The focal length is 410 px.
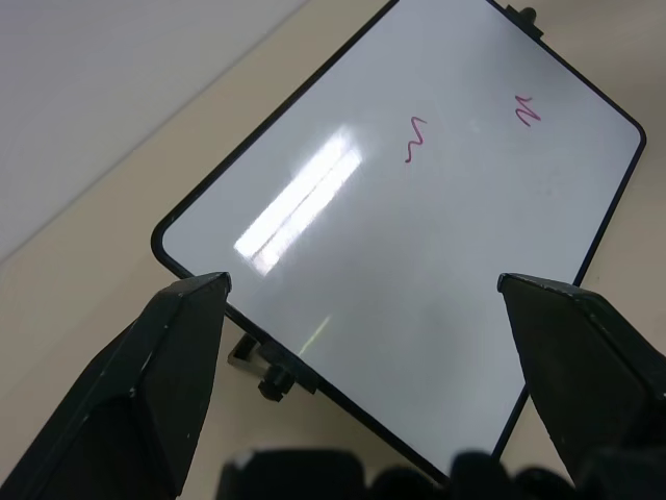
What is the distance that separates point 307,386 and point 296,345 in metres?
0.019

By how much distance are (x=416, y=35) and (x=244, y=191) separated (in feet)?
0.493

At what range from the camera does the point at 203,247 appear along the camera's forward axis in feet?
0.597

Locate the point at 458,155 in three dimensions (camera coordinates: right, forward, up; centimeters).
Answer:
(7.2, 23.6, 5.5)

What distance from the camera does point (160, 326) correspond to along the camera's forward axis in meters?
0.068

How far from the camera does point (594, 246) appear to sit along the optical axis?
0.808 feet

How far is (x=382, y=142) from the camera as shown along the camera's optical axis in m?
0.224

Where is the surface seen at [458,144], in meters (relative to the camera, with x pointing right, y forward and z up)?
(0.072, 0.239, 0.063)

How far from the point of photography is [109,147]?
1.196 feet

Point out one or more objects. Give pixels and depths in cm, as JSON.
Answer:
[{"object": "small black knob", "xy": [273, 383], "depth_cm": 17.4}]

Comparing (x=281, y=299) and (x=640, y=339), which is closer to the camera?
(x=640, y=339)

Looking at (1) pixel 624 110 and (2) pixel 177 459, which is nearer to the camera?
(2) pixel 177 459

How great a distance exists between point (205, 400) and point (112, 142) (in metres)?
0.353

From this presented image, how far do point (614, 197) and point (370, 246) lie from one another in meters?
0.175

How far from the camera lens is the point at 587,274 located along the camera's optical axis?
244 millimetres

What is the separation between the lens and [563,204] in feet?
0.817

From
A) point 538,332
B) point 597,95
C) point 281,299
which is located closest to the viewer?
point 538,332

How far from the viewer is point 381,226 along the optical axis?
0.211 m
